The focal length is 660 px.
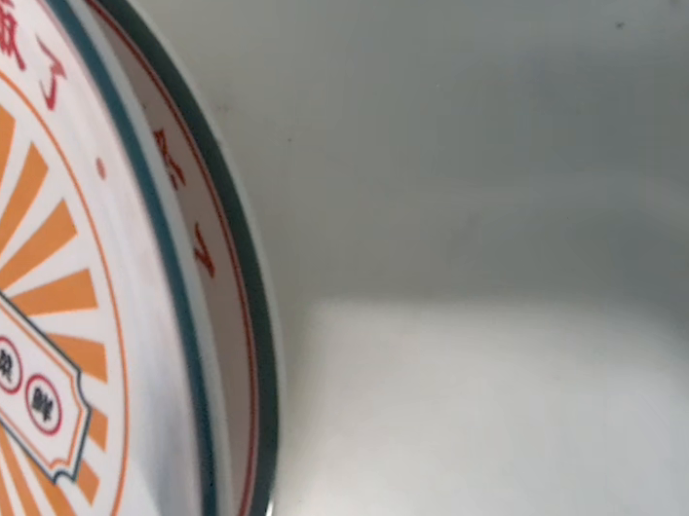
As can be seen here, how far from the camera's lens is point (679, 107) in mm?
106

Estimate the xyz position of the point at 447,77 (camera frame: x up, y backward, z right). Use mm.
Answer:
(27, -111, 15)

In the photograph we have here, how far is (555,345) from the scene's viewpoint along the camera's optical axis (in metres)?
0.119

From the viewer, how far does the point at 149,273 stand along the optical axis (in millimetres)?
93

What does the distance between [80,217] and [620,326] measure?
8.6 centimetres

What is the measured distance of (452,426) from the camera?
0.127m

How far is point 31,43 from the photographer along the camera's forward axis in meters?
0.098

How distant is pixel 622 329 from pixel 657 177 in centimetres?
2.2

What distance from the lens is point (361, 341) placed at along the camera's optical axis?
12.8 centimetres

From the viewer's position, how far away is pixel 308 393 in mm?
134

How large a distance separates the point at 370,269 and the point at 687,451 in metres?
0.050

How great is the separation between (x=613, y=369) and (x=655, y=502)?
0.065ft

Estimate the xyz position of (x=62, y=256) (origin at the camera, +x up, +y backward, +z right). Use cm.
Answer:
(0.0, -11.5, -5.2)

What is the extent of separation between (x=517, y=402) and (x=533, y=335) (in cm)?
1.1

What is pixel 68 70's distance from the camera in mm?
93

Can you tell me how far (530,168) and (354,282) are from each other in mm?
34

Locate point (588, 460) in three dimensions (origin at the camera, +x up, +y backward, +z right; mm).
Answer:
(-29, -122, 35)

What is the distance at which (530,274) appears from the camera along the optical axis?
0.117 metres
